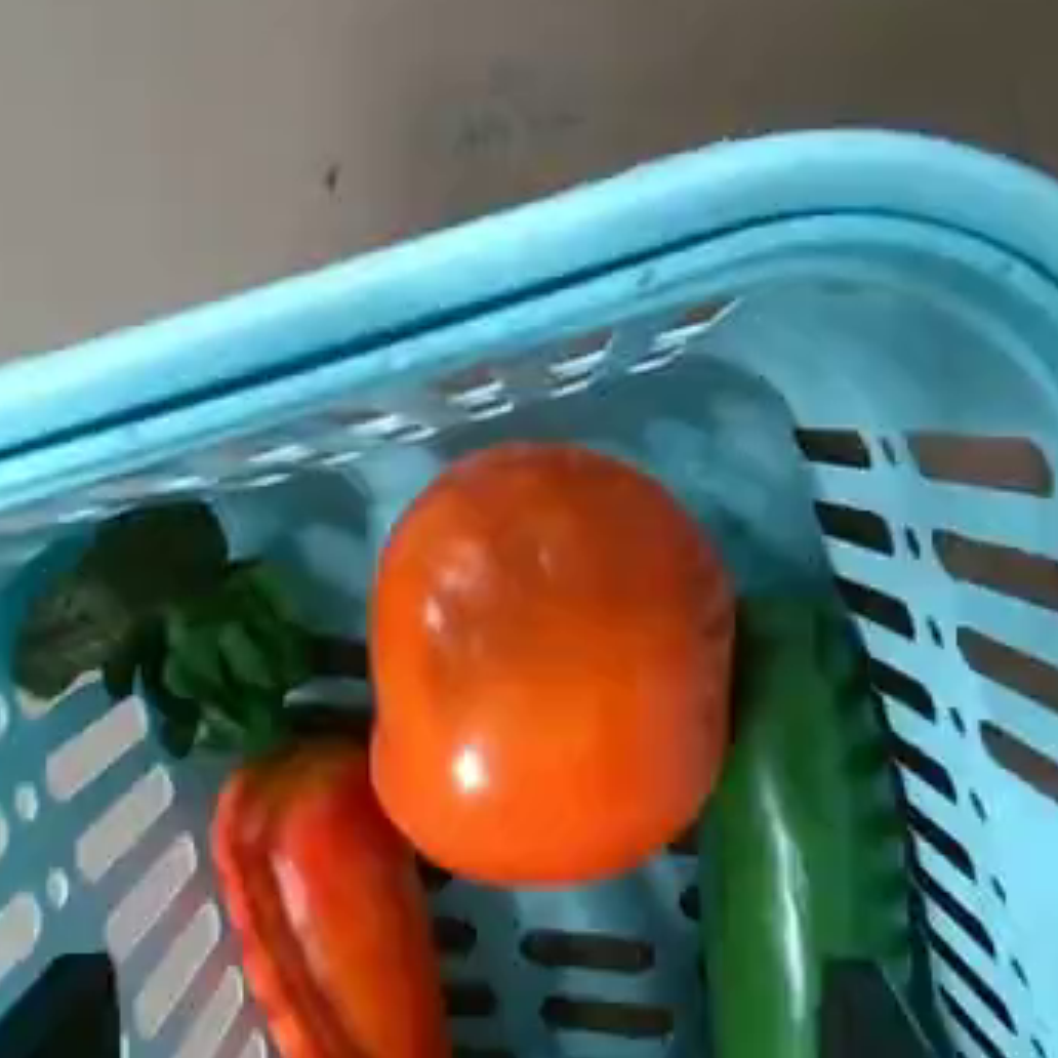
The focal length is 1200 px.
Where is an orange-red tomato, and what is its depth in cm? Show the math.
Pixel: (555, 607)
Endpoints: (552, 447), (552, 881)
Span in the image = 881 - 447 = 434 px
Physical span: about 7.9 cm
Depth = focal length * physical span / span in the image = 1200 * 7.9 / 434 = 21.8 cm
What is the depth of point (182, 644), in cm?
25.5
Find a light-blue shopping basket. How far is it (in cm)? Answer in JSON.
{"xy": [918, 379], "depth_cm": 17.5}
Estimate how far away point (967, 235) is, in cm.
12.5
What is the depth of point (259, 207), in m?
0.269
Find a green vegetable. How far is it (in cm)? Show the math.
Pixel: (801, 822)
Endpoints: (702, 902), (905, 902)
Span in the image = 905 - 702 = 203 px
Physical span: about 4.4 cm
Depth = focal length * physical span / span in the image = 1200 * 4.4 / 203 = 26.0 cm
